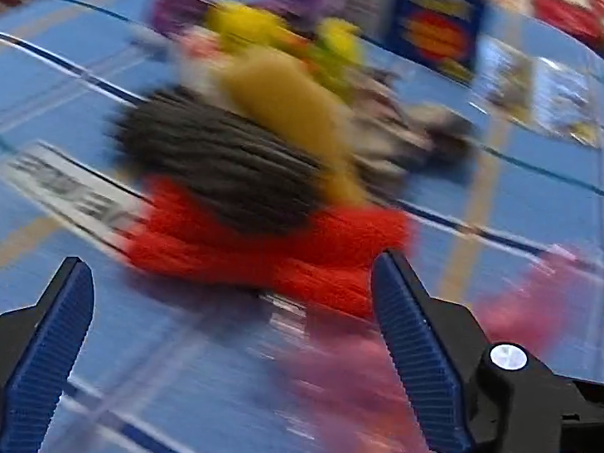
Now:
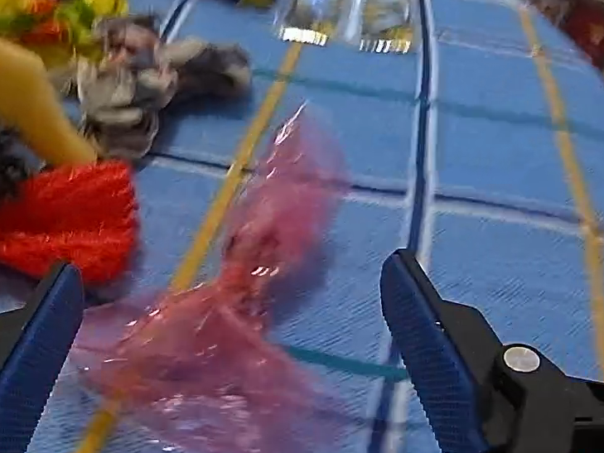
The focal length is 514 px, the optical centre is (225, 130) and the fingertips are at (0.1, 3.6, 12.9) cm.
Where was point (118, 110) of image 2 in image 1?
[376, 159]
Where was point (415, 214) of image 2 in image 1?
out of view
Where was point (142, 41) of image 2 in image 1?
[389, 96]
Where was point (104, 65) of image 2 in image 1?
[361, 113]
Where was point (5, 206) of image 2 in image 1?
[293, 235]
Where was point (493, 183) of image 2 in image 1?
out of view
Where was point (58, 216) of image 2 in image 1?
[341, 251]
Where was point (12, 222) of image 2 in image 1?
[296, 252]
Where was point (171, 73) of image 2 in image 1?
[420, 131]
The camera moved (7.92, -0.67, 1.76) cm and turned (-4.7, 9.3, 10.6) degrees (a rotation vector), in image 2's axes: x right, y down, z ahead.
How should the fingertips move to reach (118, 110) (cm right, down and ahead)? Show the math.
In image 1: (376, 159)
Lens distortion: small
Corrected for the turn = (376, 159) rotated by (4.7, -9.3, -10.6) degrees = (288, 97)
Shift in x = 288 - 118 = 170 px
Pixels from centre = 288 - 225 = 63 px
Depth = (focal length * move right - pixels from centre * move ahead) / shift = (514 * 7.92 - 63 * 1.76) / 170 = (4070.88 - 110.88) / 170 = 3960 / 170 = 23.3 cm
Right of the camera = (x - centre x) * depth / focal length = (118 - 225) * 23.3 / 514 = -4.9 cm
Down from the camera = (y - centre y) * depth / focal length = (110 - 130) * 23.3 / 514 = -0.9 cm
From the fingertips = (right, down, depth) - fingertips = (-4.9, -0.9, 23.3) - (0.1, 3.6, 12.9) = (-5.0, -4.5, 10.4) cm
Between the fingers? no
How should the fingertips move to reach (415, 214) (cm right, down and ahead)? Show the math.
In image 1: out of view, so can't triangulate
Depth by eye ≈ 19.7 cm
Right of the camera ≈ 7.7 cm
Down from the camera ≈ 3.4 cm
From the fingertips = (right, down, depth) - fingertips = (7.7, 3.4, 19.7) - (0.1, 3.6, 12.9) = (7.6, -0.2, 6.8) cm
Between the fingers? no
